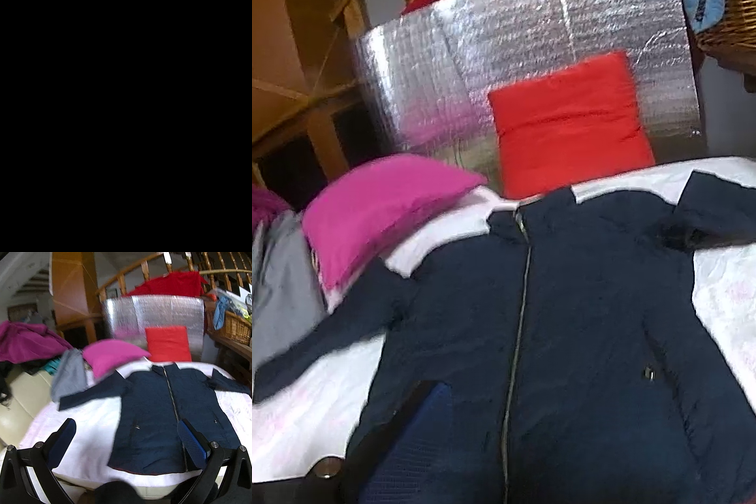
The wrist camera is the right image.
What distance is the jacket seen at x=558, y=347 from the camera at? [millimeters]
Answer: Roughly 477 mm from the viewpoint.
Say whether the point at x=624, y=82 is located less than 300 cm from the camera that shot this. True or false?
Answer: True
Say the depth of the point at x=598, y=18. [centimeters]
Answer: The camera is 102.8 cm from the point at x=598, y=18.
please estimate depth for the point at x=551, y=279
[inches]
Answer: Estimated at 24.1 in.
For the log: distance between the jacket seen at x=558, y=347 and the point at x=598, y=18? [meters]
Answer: Somewhere around 0.994 m.
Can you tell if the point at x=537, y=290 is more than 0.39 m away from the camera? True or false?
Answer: True
